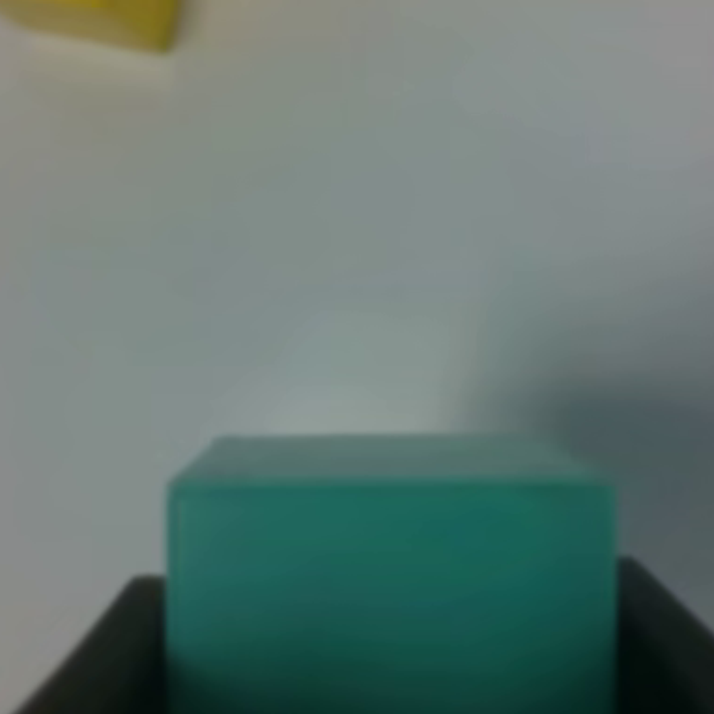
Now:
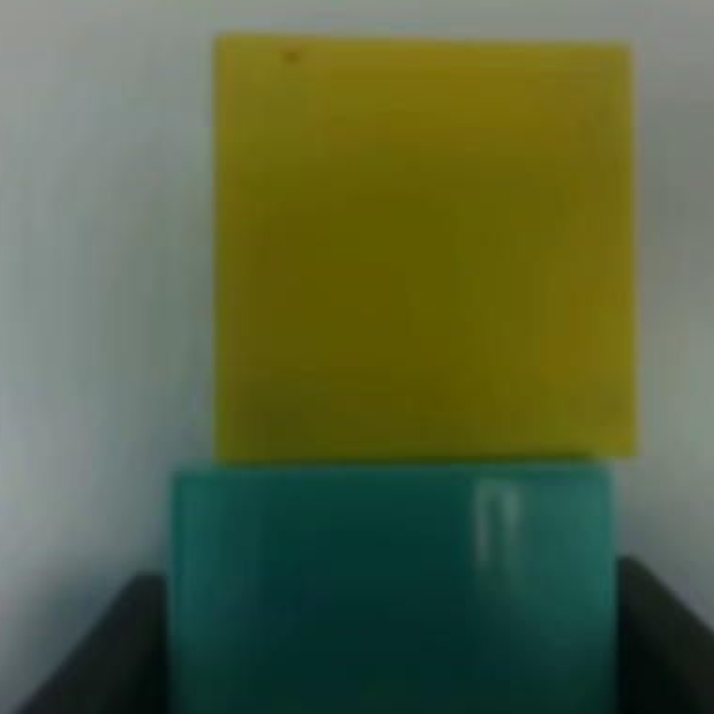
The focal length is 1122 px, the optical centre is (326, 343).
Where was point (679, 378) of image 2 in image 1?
[264, 30]
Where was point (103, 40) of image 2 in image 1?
out of view
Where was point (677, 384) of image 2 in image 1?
[262, 33]
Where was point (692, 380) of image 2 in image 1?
[270, 33]
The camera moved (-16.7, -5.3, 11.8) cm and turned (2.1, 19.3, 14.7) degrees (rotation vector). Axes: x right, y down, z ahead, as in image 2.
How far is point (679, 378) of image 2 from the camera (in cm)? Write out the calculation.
In image 1: (264, 30)
Lens distortion: small
Corrected for the turn = (264, 30) rotated by (-2.1, -19.3, -14.7) degrees = (-213, 126)
Shift in x = -213 − 679 = -892 px
Pixels from centre = -213 − 326 = -539 px
Depth = (focal length × move right − pixels from centre × move ahead) / shift = (1122 × (-16.7) − (-539) × 11.8) / (-892) = (-18737.4 − (-6360.2)) / (-892) = -12377.2 / (-892) = 13.9 cm
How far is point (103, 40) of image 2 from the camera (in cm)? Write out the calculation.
In image 1: out of view, so can't triangulate
Depth ≈ 14.0 cm
